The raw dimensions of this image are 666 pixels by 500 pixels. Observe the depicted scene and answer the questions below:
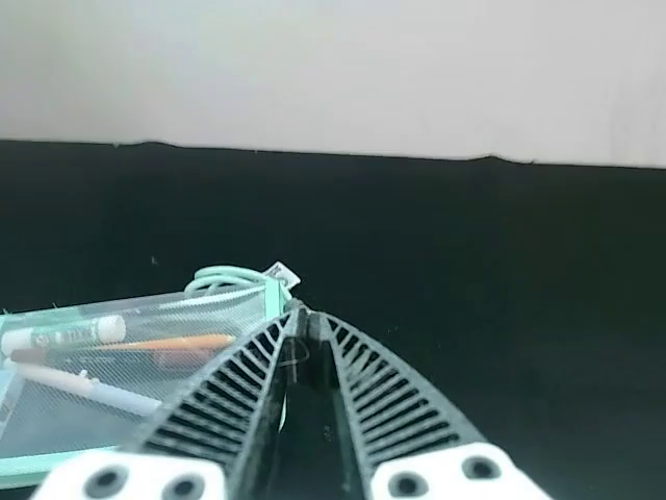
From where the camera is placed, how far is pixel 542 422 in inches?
14.16

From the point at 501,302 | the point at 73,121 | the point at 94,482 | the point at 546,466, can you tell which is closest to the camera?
the point at 94,482

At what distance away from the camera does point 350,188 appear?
1.806 feet

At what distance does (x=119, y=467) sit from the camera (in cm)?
7.4

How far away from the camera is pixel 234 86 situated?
56.6cm

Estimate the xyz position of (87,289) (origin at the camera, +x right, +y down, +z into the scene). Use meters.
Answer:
(-0.236, 0.036, 0.433)

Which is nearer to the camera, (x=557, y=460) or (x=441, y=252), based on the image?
(x=557, y=460)

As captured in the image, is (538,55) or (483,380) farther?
(538,55)

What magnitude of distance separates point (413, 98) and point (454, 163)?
0.314 feet

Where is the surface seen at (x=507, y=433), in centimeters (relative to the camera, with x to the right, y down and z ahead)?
(12.2, 13.7, 35.2)

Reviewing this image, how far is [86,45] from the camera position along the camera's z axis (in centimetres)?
53.6

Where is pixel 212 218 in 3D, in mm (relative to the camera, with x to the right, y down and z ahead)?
(-142, -34, 506)

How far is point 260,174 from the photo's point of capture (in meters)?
0.569

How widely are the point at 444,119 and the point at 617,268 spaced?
25.5 centimetres

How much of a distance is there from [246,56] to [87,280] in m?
0.298

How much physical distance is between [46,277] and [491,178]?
48.8cm

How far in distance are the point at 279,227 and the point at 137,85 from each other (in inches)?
10.32

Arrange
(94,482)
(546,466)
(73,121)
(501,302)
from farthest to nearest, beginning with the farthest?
1. (73,121)
2. (501,302)
3. (546,466)
4. (94,482)

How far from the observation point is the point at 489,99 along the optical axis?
1.830 feet

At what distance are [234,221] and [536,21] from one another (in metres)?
0.386

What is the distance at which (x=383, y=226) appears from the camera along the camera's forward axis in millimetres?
502

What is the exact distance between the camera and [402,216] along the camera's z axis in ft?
1.686

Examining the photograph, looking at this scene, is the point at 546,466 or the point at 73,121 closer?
the point at 546,466
